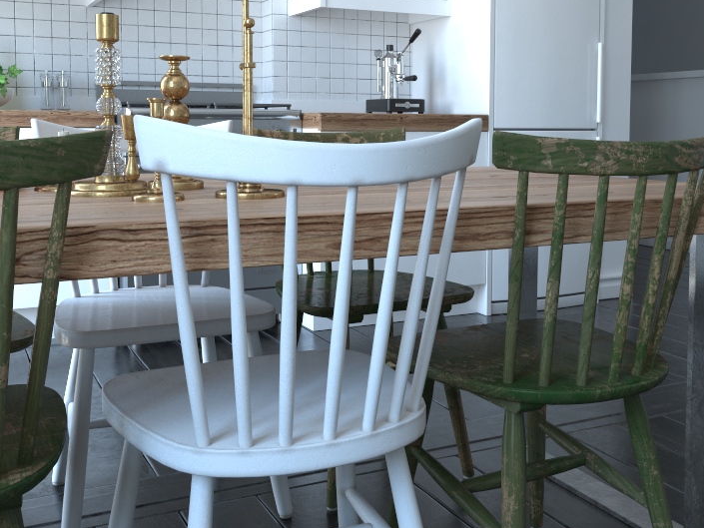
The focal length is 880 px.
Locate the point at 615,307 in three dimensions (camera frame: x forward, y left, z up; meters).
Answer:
(4.00, -1.21, -0.20)

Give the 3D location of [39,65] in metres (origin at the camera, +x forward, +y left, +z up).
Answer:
(3.74, 1.32, 0.84)

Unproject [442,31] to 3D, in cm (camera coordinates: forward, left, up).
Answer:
(401, -42, 108)

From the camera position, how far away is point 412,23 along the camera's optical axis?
13.9 feet

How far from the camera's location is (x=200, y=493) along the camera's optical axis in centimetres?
114

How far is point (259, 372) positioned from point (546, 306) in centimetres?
46

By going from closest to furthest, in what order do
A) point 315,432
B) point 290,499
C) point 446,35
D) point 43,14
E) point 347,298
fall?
point 347,298
point 315,432
point 290,499
point 43,14
point 446,35

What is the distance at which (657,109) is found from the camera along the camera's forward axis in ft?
19.1

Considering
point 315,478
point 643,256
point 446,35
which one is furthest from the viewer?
point 643,256

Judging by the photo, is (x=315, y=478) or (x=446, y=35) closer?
(x=315, y=478)

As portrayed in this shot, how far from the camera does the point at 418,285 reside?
1129 millimetres

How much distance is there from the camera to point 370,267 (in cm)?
234

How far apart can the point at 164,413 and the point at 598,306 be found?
3.13 metres

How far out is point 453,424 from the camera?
2099mm

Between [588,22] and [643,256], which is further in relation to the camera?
[643,256]

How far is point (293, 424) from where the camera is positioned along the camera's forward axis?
43.3 inches

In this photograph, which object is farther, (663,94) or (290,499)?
(663,94)

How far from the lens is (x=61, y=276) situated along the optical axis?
3.32ft

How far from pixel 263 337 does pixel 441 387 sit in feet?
3.04

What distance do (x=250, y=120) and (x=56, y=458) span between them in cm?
61

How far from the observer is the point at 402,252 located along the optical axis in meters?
1.19

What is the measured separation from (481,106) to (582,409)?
162 centimetres

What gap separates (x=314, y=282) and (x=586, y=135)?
219 centimetres
